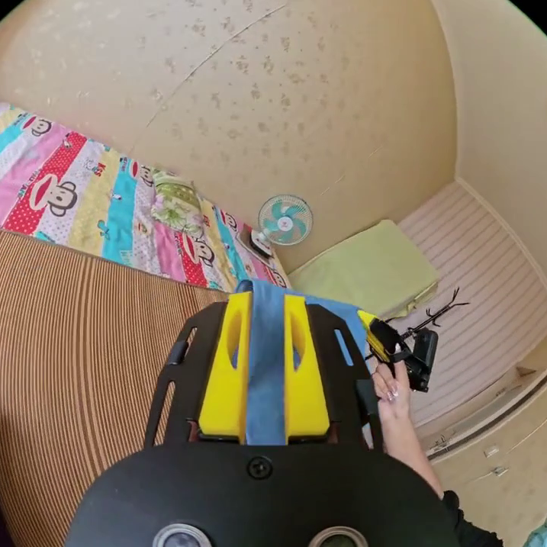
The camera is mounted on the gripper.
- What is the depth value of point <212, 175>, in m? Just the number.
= 1.307
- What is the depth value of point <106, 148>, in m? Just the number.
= 0.835
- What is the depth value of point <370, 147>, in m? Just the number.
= 1.557
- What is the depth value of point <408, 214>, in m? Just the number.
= 2.457
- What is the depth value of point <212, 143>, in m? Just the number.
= 1.155
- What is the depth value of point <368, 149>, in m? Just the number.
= 1.563
